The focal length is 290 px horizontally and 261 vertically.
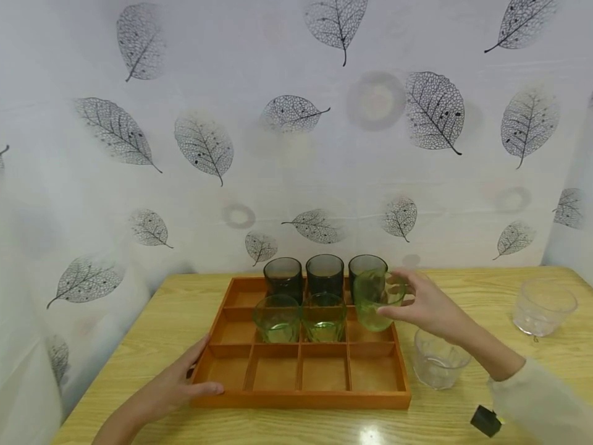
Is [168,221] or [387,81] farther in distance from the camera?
[168,221]

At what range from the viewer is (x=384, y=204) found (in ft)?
1.986

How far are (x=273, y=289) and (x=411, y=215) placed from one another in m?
0.336

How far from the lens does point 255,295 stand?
0.689 meters

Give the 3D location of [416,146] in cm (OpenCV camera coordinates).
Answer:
(22.1, -15.6, 52.5)

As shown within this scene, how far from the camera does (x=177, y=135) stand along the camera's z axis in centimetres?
54.6

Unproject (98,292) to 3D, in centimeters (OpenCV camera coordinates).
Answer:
(-38.7, 15.2, 60.4)

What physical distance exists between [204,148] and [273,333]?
39.6 centimetres

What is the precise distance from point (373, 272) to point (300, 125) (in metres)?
0.318

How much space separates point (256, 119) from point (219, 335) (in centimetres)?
46.0

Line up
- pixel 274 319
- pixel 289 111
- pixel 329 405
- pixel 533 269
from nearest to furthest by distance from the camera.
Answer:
pixel 329 405 < pixel 289 111 < pixel 274 319 < pixel 533 269

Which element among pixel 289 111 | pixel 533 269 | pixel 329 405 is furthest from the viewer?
pixel 533 269

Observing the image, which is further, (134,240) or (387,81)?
(134,240)

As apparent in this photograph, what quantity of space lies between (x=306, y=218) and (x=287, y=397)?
367 mm

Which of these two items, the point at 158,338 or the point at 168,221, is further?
the point at 168,221

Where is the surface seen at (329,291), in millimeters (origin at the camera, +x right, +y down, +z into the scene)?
(71, 164, 625)

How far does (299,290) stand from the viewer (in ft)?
1.937

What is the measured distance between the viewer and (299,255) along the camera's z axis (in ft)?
2.312

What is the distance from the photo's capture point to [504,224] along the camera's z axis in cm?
60.4

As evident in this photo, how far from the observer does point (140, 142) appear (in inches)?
23.07

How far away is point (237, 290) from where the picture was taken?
68.2 cm

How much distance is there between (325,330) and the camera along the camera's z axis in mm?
540

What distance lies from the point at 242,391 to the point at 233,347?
121 millimetres
